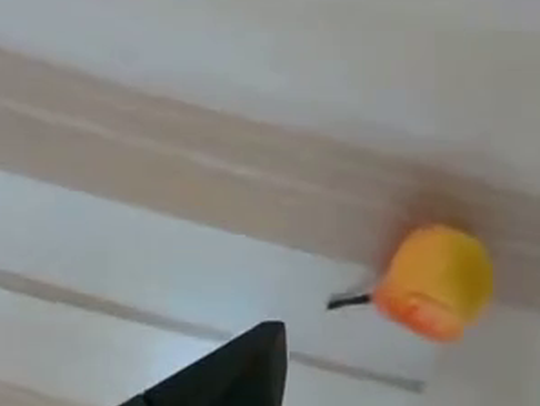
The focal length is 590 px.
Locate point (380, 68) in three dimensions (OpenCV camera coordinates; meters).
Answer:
(0.028, -0.034, 0.151)

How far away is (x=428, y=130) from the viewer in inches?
6.12

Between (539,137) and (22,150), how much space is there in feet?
0.475

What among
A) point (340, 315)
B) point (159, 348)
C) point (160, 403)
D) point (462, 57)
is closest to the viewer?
point (160, 403)

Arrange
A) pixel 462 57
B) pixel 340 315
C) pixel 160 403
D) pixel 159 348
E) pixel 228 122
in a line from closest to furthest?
pixel 160 403
pixel 462 57
pixel 228 122
pixel 340 315
pixel 159 348

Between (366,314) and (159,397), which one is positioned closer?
(159,397)

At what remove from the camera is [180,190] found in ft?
0.589

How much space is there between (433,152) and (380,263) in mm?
39

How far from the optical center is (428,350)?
0.617ft

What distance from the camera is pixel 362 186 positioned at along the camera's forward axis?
6.57 inches

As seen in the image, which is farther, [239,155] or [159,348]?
[159,348]

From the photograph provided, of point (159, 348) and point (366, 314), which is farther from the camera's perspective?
point (159, 348)

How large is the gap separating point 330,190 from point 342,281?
0.102ft

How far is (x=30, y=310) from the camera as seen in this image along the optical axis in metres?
0.213

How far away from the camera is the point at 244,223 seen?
0.180 m

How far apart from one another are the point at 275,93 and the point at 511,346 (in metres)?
0.110

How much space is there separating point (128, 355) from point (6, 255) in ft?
0.165

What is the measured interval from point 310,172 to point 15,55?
83 millimetres

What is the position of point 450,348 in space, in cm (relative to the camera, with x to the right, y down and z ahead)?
(5.9, 4.8, 18.6)

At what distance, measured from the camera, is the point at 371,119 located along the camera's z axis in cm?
15.8

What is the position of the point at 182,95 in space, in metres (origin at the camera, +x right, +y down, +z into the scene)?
(-0.022, -0.028, 0.166)

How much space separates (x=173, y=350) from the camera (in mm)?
208

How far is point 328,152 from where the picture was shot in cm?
16.4
